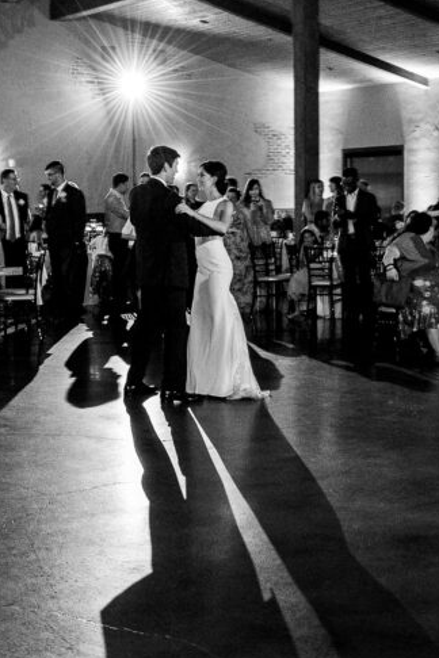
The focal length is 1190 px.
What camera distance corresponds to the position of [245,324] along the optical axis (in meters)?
11.7

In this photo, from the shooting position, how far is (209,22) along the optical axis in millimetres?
17575

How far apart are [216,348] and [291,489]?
7.82 ft

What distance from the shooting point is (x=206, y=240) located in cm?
713

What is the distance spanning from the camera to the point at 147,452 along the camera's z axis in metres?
5.69

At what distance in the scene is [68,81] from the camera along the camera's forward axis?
17247mm

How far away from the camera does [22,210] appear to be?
13.2 meters

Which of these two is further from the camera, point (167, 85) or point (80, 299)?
point (167, 85)

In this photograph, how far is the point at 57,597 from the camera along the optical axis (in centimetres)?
358

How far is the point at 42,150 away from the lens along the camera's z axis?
17100mm

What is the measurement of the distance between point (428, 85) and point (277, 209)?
10.6 feet

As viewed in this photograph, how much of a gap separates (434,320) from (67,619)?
5785mm

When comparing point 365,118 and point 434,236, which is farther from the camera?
point 365,118

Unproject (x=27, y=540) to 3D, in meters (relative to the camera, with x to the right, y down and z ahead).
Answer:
(-0.67, 0.74, 4.20)

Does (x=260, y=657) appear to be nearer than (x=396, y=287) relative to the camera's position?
Yes

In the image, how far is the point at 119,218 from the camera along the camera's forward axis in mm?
12330

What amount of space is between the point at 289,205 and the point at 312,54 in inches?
303

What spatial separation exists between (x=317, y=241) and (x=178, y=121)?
6956 millimetres

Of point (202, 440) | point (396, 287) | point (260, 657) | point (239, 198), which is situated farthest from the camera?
point (239, 198)

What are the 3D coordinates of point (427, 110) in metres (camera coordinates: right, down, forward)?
(3.20, -3.36, 18.28)

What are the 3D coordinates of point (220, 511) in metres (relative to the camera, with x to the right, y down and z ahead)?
(0.00, 0.70, 4.60)

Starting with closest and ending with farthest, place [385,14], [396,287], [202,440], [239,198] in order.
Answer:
[202,440], [396,287], [239,198], [385,14]

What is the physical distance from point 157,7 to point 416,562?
14.2 meters
